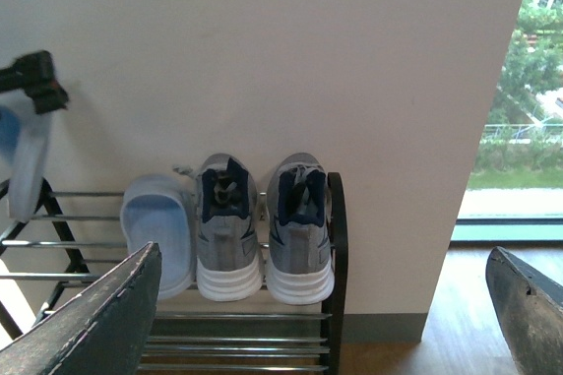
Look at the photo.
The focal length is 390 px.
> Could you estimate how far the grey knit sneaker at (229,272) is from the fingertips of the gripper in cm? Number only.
43.4
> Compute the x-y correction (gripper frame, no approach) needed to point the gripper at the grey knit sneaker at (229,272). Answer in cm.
9.1 to the left / 30.2 down
